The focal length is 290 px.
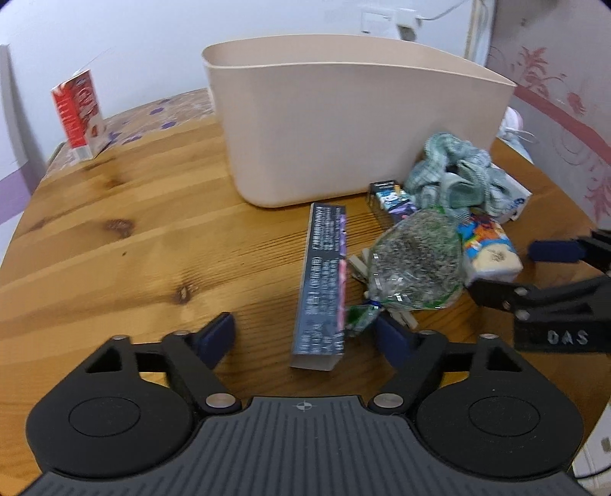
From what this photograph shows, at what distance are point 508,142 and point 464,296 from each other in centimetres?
58.5

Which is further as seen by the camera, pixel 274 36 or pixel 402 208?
pixel 274 36

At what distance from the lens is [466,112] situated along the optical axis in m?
0.189

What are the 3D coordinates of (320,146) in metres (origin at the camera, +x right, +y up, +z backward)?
(0.011, 0.070, -0.184)

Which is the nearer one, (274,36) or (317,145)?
(317,145)

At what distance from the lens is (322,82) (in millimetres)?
144

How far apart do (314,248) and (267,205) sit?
0.069 metres

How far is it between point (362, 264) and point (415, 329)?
0.054 m

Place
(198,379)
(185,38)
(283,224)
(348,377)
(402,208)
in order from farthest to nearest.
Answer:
(185,38)
(283,224)
(402,208)
(348,377)
(198,379)

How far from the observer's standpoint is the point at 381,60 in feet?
1.053

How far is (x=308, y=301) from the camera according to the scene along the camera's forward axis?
145 millimetres

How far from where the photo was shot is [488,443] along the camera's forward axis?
3.9 centimetres

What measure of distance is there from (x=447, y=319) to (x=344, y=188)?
12.8 cm

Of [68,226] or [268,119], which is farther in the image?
[68,226]

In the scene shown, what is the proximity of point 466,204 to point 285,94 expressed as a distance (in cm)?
13.8

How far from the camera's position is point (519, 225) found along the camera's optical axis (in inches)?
8.88

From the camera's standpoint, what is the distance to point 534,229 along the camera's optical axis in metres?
0.223

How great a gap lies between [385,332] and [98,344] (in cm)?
18.0

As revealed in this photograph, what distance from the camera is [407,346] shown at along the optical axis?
10.3 cm

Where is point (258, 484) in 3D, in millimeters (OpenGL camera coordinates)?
(-8, -41, -36)

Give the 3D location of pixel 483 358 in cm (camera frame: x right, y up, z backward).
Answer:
(5.7, -3.4, -7.3)

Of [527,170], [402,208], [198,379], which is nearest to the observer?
[198,379]

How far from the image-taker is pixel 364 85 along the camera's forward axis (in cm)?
15.1
